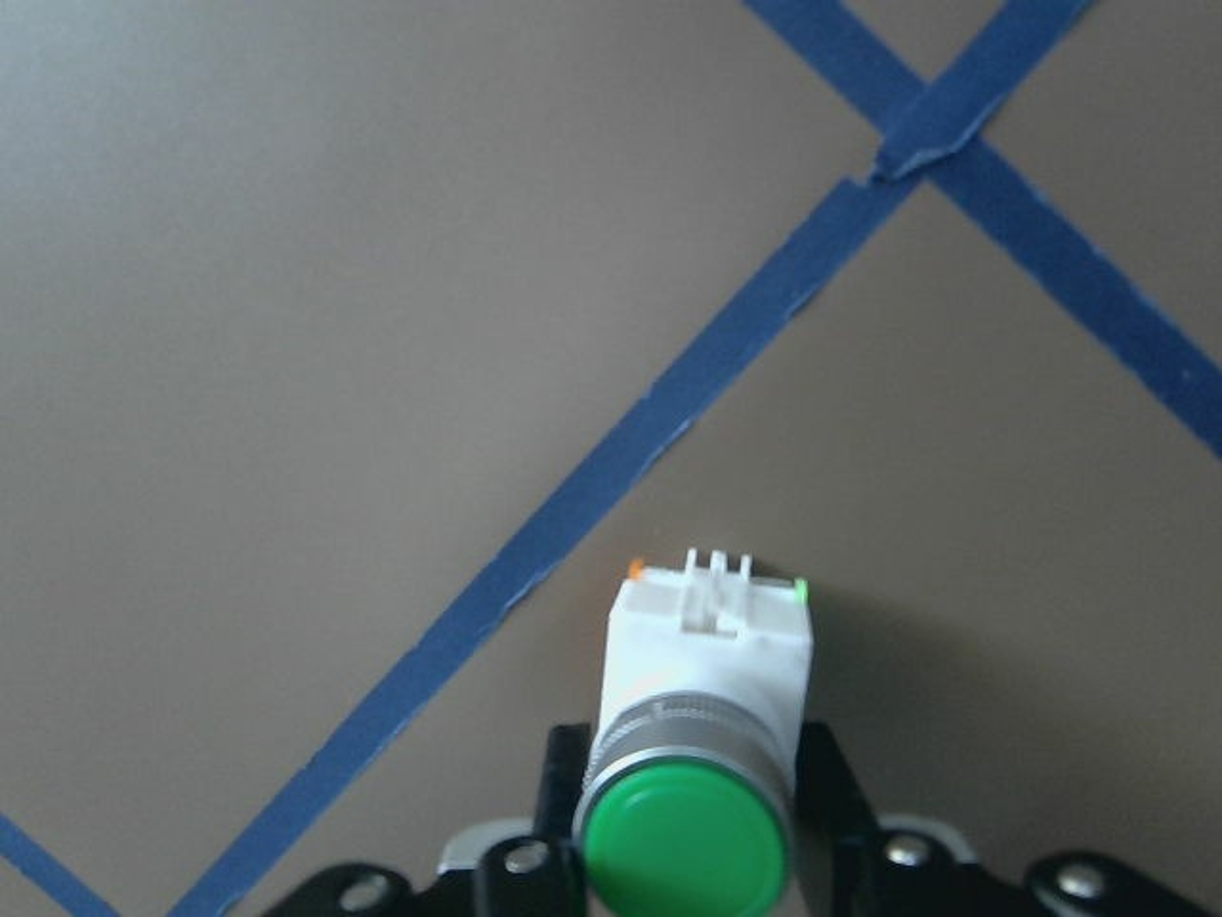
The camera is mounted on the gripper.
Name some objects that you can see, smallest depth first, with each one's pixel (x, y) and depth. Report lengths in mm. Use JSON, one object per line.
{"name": "blue tape", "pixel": [959, 104], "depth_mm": 139}
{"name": "blue tape", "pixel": [831, 39], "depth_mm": 140}
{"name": "blue tape", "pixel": [844, 220], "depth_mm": 145}

